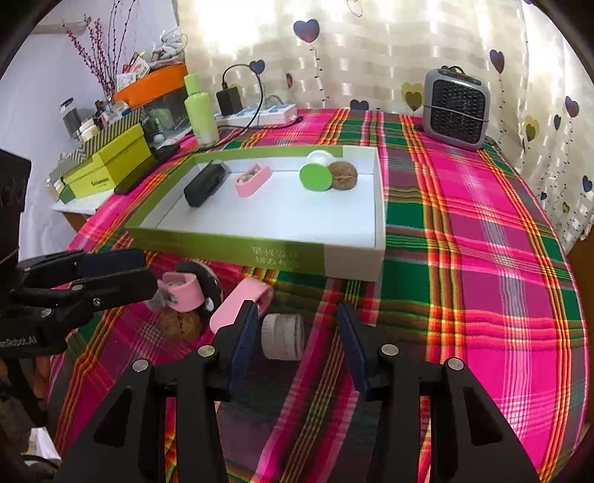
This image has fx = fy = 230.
- the small grey heater @ (457, 108) camera range: 24.0cm.
- the walnut @ (343, 177) depth value: 21.1cm.
- excess range of the pink clip @ (253, 180) relative to the white spool @ (282, 336): 12.2cm.
